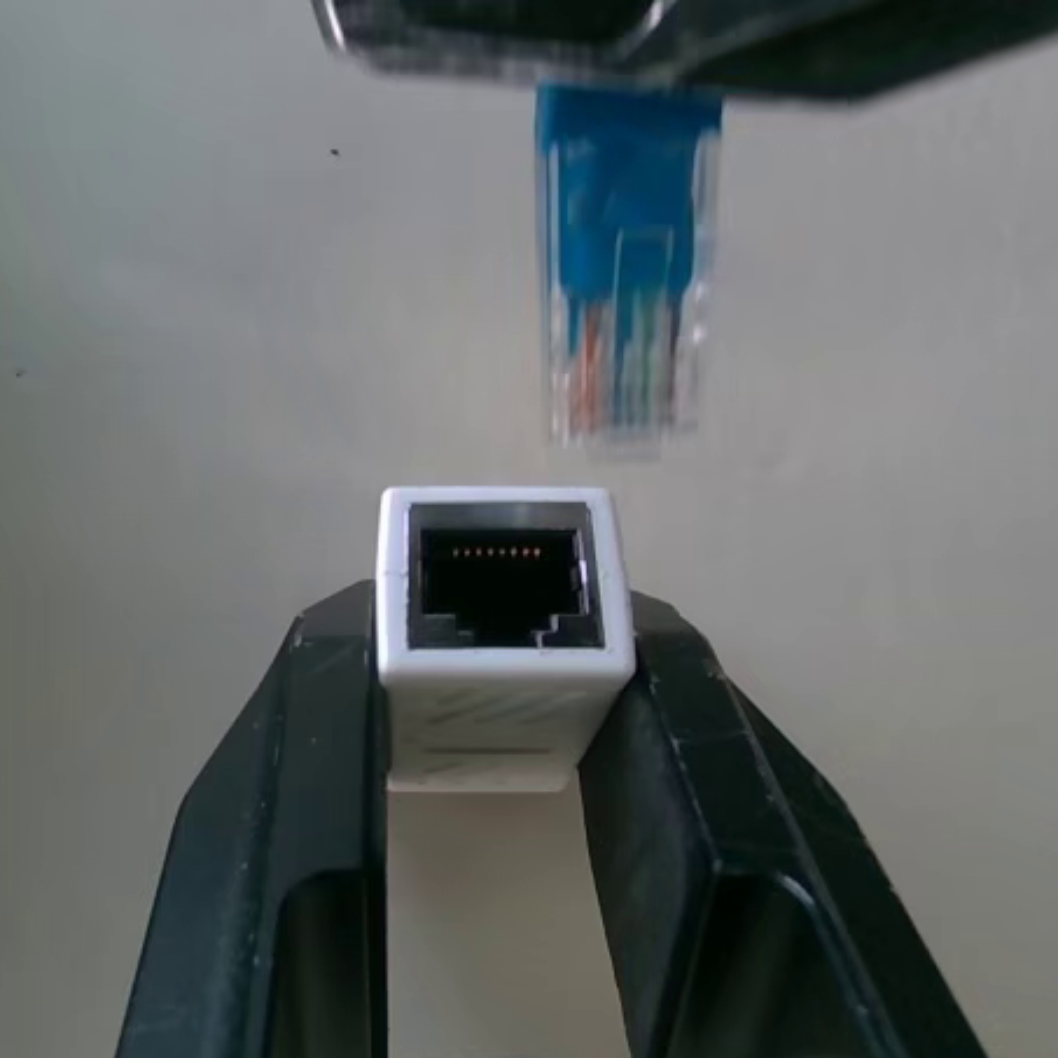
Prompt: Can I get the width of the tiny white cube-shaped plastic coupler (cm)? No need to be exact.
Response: 2 centimetres

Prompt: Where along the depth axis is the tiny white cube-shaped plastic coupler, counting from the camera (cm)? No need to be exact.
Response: 8 centimetres

